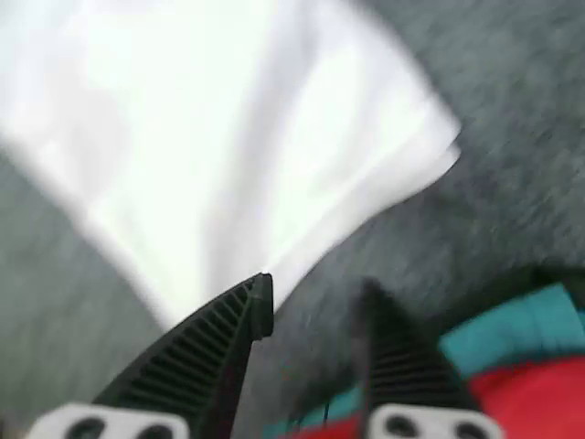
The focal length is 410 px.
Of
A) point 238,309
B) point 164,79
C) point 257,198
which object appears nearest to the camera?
point 238,309

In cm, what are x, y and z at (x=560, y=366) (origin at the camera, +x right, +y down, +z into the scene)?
(11.0, 6.2, 17.5)

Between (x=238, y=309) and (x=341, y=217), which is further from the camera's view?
(x=341, y=217)

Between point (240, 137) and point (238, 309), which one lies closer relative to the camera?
point (238, 309)

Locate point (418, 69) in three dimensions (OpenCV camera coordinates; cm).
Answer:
(5.0, -6.5, 17.8)

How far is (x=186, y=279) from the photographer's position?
0.666ft

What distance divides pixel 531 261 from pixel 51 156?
0.234 meters

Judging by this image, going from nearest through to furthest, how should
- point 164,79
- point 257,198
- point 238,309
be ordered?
point 238,309 → point 164,79 → point 257,198

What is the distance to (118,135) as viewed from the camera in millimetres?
178

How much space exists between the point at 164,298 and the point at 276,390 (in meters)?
0.081

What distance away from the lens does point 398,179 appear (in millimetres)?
194

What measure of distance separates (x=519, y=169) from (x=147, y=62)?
0.173 m

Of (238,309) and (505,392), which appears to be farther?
(505,392)

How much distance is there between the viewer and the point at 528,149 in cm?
19.3

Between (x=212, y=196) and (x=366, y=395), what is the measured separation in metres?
0.129

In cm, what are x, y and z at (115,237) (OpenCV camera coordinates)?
(-8.7, 0.8, 19.3)

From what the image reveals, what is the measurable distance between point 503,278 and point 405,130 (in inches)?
3.79

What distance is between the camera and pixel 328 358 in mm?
225

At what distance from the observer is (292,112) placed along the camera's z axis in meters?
0.180

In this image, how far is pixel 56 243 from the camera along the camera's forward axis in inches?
7.57

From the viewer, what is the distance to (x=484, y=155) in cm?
19.2

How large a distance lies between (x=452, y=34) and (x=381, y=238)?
0.095 metres

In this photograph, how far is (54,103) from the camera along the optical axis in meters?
0.172
